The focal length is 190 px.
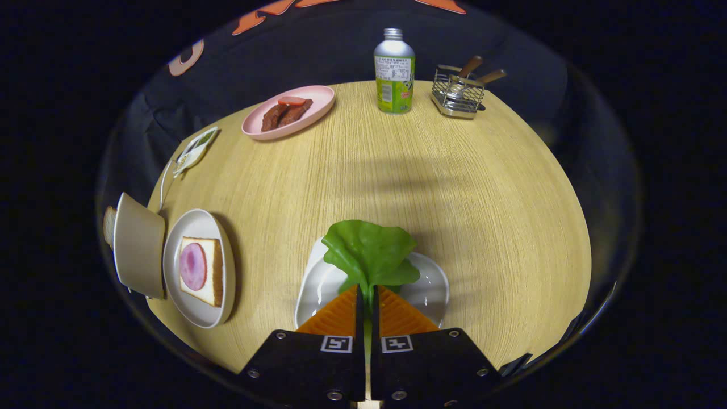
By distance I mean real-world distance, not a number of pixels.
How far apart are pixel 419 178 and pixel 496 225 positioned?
11.6 cm

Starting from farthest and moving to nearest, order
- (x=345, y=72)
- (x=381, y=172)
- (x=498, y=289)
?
(x=345, y=72) > (x=381, y=172) > (x=498, y=289)

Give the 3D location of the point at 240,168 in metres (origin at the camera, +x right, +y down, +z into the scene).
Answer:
(-0.231, -0.089, 0.271)

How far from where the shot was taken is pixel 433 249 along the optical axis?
18.2cm

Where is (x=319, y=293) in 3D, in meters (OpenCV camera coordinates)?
(-0.050, 0.096, 0.169)

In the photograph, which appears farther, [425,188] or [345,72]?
[345,72]

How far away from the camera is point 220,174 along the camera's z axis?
0.274 metres

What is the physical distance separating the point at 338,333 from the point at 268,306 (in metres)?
0.146

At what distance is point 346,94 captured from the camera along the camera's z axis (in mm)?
339

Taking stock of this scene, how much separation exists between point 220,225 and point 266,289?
0.379ft

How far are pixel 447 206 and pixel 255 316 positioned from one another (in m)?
0.278

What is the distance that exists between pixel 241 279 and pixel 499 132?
487 mm

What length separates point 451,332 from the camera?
6.6cm

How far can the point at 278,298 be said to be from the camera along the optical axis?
0.173 m

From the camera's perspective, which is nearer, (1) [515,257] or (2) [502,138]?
(1) [515,257]

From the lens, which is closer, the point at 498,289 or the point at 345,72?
the point at 498,289

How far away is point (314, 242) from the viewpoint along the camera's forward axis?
20.0 centimetres

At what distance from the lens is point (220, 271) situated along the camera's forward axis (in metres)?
0.173

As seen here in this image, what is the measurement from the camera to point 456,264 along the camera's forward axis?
172mm

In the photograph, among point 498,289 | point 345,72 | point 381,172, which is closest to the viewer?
point 498,289

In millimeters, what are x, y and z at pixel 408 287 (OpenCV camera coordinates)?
(39, 85, 165)

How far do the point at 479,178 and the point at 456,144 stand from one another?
0.072 m

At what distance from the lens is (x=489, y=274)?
161 millimetres
